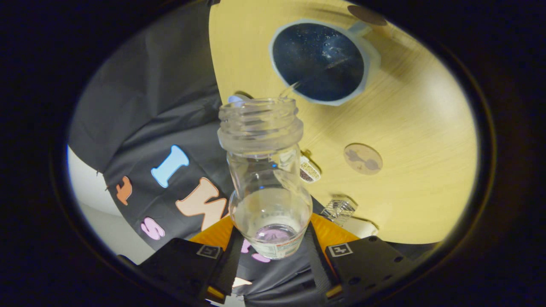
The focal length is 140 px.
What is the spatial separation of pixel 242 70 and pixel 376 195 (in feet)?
1.633

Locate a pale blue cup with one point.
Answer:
[324, 62]

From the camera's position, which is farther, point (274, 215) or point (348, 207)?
point (348, 207)

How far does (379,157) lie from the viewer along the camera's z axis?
0.652 feet

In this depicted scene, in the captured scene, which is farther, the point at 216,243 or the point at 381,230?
the point at 381,230

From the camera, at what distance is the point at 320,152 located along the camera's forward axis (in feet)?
1.068

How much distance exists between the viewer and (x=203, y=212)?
0.625 meters

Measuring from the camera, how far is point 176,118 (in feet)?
2.323

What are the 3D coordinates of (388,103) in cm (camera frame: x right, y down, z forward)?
(15.0, -8.5, 12.9)

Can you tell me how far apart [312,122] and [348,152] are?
0.102 m

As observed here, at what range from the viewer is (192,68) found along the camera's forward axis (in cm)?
58.4

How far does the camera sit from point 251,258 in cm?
60.2

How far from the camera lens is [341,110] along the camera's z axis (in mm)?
202

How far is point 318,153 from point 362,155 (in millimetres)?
121

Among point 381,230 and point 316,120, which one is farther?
point 381,230

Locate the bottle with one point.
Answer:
[266, 179]

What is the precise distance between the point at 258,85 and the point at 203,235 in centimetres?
36.1

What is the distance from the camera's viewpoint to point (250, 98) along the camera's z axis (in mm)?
382

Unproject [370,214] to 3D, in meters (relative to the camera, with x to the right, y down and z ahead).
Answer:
(0.281, 0.192, 0.319)

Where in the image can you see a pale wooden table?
(409, 140)
